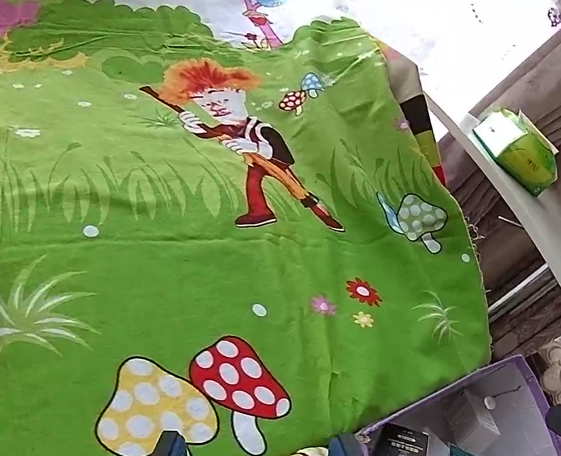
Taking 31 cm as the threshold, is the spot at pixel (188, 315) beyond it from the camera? No.
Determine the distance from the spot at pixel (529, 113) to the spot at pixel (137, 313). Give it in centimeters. I get 96.6 cm.
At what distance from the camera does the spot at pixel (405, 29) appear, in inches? It's about 27.9 in away.
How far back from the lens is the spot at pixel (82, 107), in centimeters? I'd say 33.8 cm.
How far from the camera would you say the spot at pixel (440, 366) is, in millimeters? 317 mm.
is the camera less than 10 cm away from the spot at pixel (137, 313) No.
